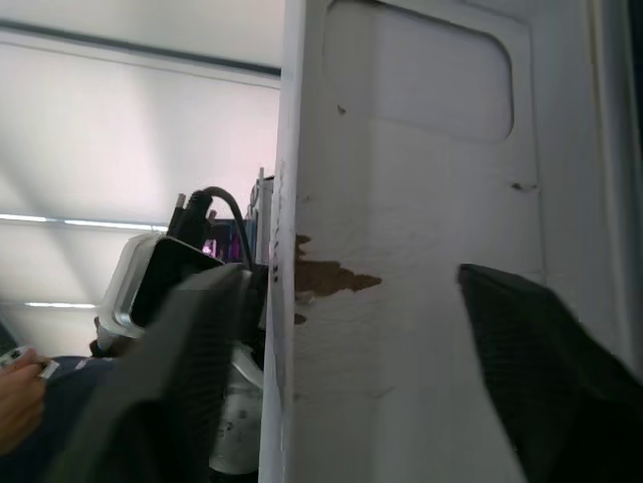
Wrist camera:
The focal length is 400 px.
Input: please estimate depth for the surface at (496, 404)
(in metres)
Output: around 0.080 m
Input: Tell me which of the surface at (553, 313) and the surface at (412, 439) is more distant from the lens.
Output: the surface at (412, 439)
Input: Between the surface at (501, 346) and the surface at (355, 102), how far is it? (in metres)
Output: around 0.079 m
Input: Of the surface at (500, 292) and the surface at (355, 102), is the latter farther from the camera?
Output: yes
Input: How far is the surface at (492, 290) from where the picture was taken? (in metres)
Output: around 0.087 m
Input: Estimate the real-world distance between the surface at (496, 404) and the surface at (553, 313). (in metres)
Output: around 0.022 m
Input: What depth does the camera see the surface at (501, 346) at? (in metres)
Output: around 0.084 m
